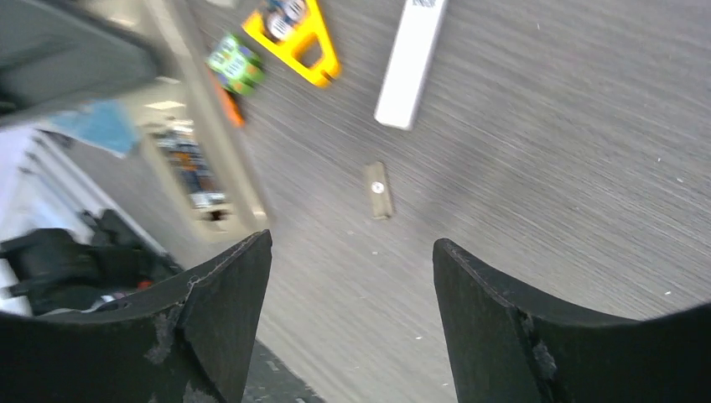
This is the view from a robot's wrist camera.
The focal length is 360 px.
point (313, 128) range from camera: 409 millimetres
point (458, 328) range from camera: 110 millimetres
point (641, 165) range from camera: 297 millimetres
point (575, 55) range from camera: 316 millimetres
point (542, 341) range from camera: 62 millimetres
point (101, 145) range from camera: 473 millimetres
